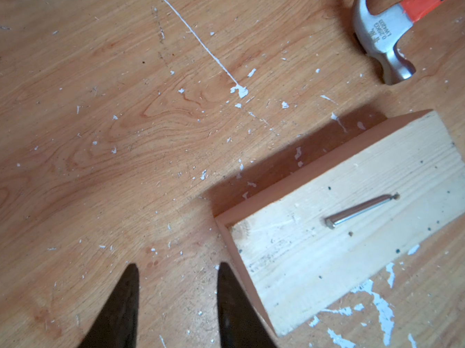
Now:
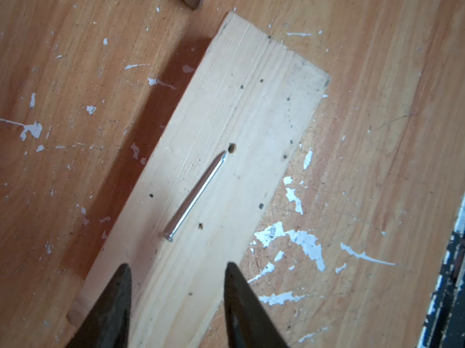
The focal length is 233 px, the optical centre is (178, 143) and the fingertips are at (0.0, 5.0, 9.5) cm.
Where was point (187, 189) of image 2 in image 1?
[354, 201]
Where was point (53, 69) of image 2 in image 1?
[275, 64]
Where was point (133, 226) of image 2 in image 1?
[306, 199]
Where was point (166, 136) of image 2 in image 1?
[359, 157]
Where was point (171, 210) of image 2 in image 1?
[337, 207]
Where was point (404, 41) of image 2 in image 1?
out of view
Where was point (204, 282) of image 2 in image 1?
[334, 275]
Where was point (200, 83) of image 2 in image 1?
[395, 140]
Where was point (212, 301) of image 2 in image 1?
[332, 295]
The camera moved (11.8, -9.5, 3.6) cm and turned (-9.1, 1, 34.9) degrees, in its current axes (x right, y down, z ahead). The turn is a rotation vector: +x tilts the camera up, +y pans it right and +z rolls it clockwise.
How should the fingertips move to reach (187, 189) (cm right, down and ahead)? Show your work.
Match in image 1: (354, 201)
Lens distortion: small
Without the rotation = (354, 201) rotated by (9.1, -1, -34.9) degrees = (340, 56)
Parallax in x = 340 - 187 = 153 px
Pixels from centre = 340 - 178 = 162 px
Depth = (focal length * move right - pixels from centre * move ahead) / parallax = (233 * 11.8 - 162 * 3.6) / 153 = (2749.4 - 583.2) / 153 = 2166.2 / 153 = 14.2 cm
Right of the camera ≈ 0.5 cm
Down from the camera ≈ 2.6 cm
Offset = (right, down, depth) - fingertips = (0.5, 2.6, 14.2) - (0.0, 5.0, 9.5) = (0.5, -2.4, 4.7) cm
Between the fingers? no
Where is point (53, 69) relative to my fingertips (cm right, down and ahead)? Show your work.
Match in image 1: (275, 64)
Lens distortion: small
Without the rotation = (275, 64) rotated by (9.1, -1, -34.9) degrees = (200, -22)
Parallax in x = 200 - 53 = 147 px
Pixels from centre = 200 - 178 = 22 px
Depth = (focal length * move right - pixels from centre * move ahead) / parallax = (233 * 11.8 - 22 * 3.6) / 147 = (2749.4 - 79.2) / 147 = 2670.2 / 147 = 18.2 cm
Right of the camera ≈ -9.8 cm
Down from the camera ≈ -5.4 cm
Offset = (right, down, depth) - fingertips = (-9.8, -5.4, 18.2) - (0.0, 5.0, 9.5) = (-9.8, -10.4, 8.7) cm
Between the fingers? no
